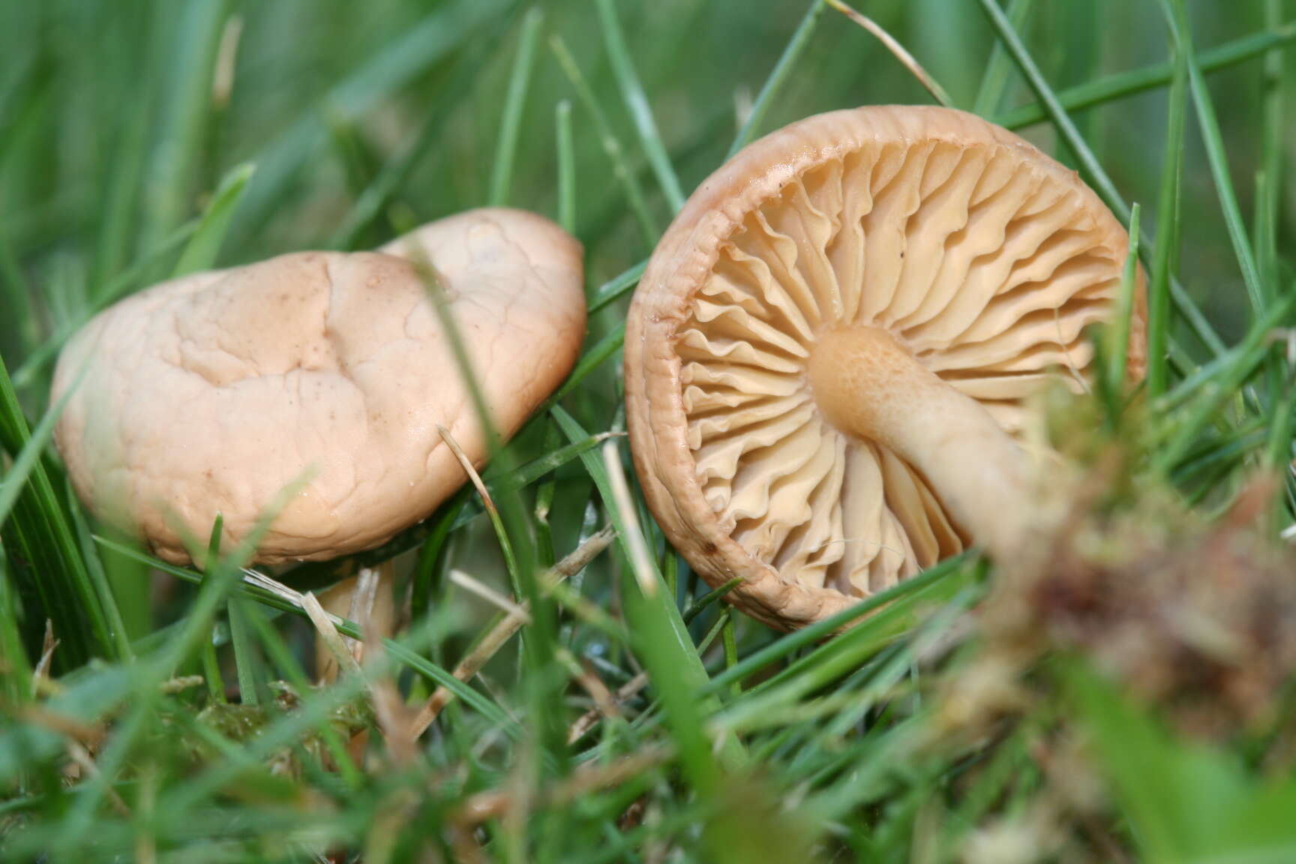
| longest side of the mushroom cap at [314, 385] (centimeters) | 3.7 |
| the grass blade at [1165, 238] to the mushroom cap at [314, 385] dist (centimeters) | 5.6 |
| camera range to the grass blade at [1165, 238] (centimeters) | 9.8 |
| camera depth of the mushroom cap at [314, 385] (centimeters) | 11.0 |
